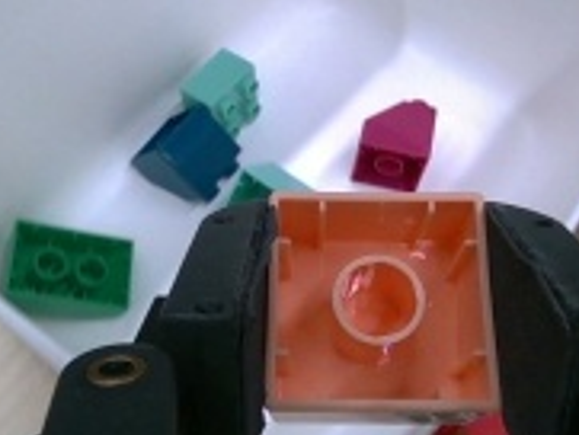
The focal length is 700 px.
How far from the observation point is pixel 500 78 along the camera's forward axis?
35.0cm

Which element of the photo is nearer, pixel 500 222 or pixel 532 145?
pixel 500 222

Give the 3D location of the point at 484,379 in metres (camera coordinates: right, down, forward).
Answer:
(0.026, 0.021, 0.090)

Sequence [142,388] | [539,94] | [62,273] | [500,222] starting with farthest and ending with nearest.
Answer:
[539,94] > [62,273] > [500,222] > [142,388]

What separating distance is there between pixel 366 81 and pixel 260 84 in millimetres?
55

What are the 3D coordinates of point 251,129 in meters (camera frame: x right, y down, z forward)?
(-0.018, -0.043, 0.342)

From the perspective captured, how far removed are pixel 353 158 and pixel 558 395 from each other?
27.0cm

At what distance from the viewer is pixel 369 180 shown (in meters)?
0.329

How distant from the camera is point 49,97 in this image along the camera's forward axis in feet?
0.880

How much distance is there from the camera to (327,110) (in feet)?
1.152

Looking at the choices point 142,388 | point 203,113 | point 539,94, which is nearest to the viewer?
point 142,388

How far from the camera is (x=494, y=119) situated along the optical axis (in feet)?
1.155

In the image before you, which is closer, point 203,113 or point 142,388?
point 142,388

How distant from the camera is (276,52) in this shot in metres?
0.364

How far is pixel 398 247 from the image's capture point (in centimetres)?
10.2

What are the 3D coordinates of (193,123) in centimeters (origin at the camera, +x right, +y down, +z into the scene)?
(-4.2, -4.1, 30.9)

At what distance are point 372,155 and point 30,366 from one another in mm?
172

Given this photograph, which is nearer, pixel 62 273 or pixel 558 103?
pixel 62 273

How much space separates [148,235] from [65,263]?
0.042m

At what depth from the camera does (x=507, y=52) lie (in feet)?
1.115

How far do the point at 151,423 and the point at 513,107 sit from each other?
32.4 cm

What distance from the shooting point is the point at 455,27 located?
35.0 cm

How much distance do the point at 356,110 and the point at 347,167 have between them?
0.117 ft
